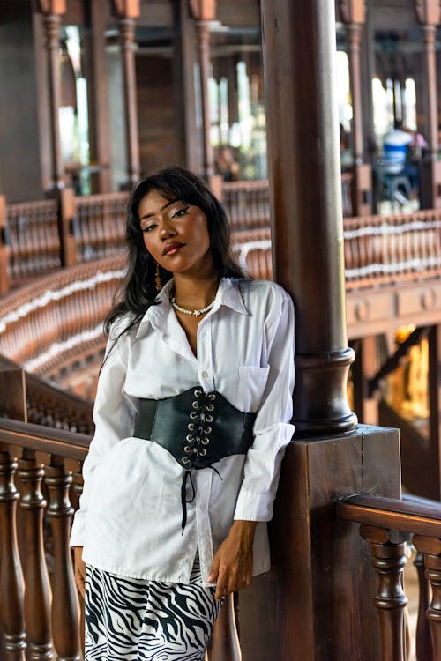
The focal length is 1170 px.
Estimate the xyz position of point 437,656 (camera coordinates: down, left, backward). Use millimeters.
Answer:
(688, -459, -2469)

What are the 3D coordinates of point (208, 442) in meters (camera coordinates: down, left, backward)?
(0.25, 0.03, -2.62)

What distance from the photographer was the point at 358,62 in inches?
648

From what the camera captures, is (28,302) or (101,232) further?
(101,232)

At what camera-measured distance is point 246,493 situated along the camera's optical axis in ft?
8.47

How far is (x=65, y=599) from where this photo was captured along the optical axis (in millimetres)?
3445

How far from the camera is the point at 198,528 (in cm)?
258

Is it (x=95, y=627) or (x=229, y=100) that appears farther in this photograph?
(x=229, y=100)

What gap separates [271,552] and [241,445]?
0.32 meters

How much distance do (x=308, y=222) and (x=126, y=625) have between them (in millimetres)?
1026

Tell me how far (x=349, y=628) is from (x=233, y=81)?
1818 cm

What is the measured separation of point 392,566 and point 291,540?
246 millimetres

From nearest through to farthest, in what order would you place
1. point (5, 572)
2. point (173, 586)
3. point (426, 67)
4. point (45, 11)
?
1. point (173, 586)
2. point (5, 572)
3. point (45, 11)
4. point (426, 67)

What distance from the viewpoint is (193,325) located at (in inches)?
108

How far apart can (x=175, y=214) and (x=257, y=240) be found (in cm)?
1089

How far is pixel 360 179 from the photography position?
15.9 metres

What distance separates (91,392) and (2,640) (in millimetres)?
7302

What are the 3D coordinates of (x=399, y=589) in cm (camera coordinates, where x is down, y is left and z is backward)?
(59, -41, -264)

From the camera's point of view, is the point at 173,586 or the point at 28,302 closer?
the point at 173,586

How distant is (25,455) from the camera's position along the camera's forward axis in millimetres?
3541

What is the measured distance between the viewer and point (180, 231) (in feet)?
8.84

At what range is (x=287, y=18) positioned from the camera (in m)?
2.77

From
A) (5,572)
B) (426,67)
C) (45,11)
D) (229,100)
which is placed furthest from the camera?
(229,100)
